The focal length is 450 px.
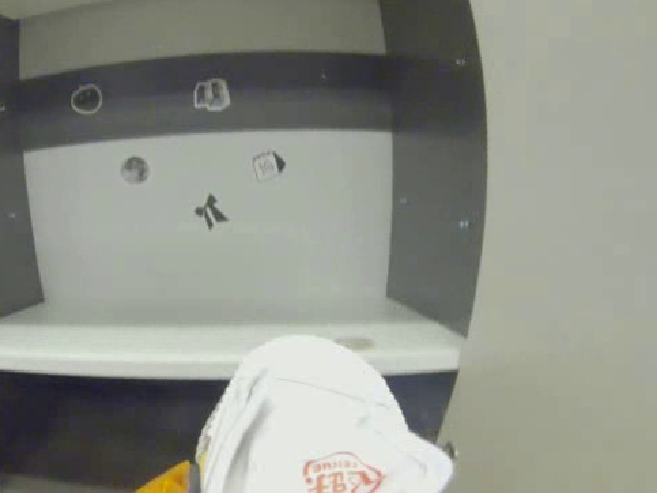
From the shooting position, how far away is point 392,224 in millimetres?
591

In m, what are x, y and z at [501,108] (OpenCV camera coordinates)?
(0.136, -0.117, 0.294)

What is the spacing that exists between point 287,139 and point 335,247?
0.566 feet

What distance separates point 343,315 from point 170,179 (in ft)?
0.96

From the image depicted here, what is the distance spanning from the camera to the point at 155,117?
512 millimetres

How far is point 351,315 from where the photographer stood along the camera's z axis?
0.47m

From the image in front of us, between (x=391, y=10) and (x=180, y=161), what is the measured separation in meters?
0.36

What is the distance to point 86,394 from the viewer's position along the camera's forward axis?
1.682 ft

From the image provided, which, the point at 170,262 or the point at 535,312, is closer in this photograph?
the point at 535,312

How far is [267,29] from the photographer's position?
51.1 cm

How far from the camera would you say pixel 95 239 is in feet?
1.75

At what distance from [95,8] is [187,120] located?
0.24 metres

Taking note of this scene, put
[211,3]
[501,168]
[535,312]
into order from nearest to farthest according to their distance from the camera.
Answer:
[535,312]
[501,168]
[211,3]

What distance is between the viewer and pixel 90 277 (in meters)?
0.54

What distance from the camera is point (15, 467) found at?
333 millimetres

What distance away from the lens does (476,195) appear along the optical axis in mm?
351

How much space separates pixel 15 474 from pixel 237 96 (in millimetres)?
591

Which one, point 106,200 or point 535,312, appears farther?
point 106,200

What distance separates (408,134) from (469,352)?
0.29 m

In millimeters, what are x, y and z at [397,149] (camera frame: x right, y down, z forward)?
(95, -142, 550)

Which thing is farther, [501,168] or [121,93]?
[121,93]

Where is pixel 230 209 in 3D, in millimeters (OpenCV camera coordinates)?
(-125, -56, 556)

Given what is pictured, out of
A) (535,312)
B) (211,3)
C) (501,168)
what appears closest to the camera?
(535,312)
